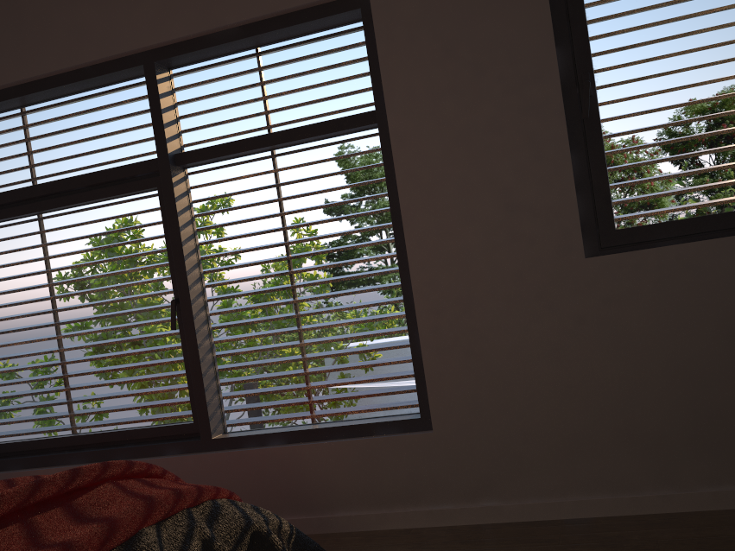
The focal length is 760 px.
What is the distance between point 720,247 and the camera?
9.68 feet

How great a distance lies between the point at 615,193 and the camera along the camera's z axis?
3134 millimetres

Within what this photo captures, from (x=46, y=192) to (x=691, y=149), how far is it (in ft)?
10.1

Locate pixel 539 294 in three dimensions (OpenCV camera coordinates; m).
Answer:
(0.71, 0.08, 3.15)

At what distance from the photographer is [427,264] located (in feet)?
10.8

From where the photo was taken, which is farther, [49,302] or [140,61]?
[49,302]

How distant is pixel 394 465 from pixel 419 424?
0.21 meters

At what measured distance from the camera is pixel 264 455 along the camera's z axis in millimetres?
3527

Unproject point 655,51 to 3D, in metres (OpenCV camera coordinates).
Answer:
(1.15, -0.89, 3.09)

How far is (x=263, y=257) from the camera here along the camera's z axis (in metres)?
3.71

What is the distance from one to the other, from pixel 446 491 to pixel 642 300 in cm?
116

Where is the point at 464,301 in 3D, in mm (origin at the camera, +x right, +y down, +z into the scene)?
(412, 113, 3245)

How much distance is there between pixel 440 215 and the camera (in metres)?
3.27

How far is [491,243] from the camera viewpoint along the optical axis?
3.21 m

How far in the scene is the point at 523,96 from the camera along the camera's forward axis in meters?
3.17

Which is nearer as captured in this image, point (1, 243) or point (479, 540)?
point (479, 540)

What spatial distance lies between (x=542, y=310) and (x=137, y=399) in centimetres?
211

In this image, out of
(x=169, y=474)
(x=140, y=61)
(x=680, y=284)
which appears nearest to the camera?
(x=169, y=474)

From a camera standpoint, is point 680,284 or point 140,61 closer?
point 680,284

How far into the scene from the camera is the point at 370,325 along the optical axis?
140 inches

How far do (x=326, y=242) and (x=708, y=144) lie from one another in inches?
66.4

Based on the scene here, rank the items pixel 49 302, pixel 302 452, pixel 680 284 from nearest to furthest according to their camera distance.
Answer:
pixel 680 284 → pixel 302 452 → pixel 49 302

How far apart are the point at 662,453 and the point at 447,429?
88 cm
